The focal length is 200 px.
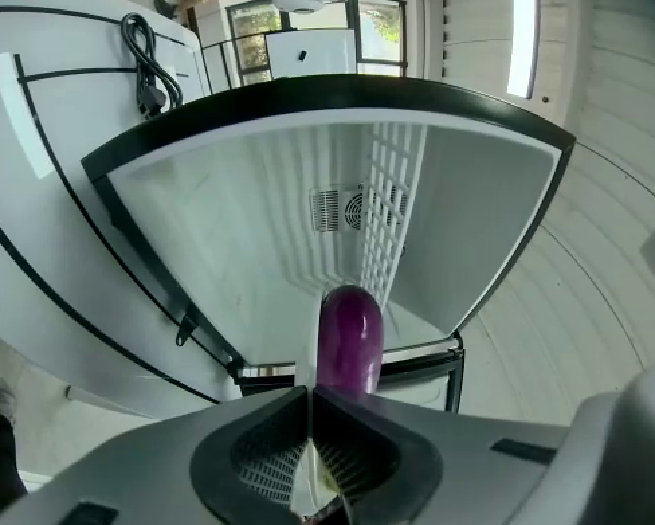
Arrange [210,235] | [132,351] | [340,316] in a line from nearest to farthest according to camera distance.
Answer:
[340,316]
[132,351]
[210,235]

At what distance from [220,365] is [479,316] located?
9.175 ft

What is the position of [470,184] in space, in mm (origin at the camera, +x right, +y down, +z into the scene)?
(216, -121, 273)

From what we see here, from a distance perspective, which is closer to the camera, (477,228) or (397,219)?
(397,219)

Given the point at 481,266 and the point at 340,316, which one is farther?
the point at 481,266

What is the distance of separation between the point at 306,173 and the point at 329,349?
1.006 ft

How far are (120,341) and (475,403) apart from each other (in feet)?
11.098

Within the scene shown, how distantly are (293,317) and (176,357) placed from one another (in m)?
0.254

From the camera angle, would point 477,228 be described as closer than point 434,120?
No

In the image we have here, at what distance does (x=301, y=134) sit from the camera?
0.295 meters

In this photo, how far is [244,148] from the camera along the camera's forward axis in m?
0.289

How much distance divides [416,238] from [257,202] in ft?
1.131

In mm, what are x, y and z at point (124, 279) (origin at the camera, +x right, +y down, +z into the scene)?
(-211, 12, 152)

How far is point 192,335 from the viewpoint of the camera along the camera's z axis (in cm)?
25.5

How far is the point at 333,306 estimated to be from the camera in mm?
125

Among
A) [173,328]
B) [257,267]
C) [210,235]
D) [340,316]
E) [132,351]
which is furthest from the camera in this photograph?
[257,267]

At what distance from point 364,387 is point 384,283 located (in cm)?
21.4

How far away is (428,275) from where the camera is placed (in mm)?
425

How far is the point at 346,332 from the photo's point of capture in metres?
0.119

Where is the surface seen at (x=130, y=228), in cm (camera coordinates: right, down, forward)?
(-18.0, -3.7, 13.9)

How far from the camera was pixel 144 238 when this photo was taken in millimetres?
148

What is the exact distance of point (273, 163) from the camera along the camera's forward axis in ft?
1.038

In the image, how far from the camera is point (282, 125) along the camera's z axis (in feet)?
0.374
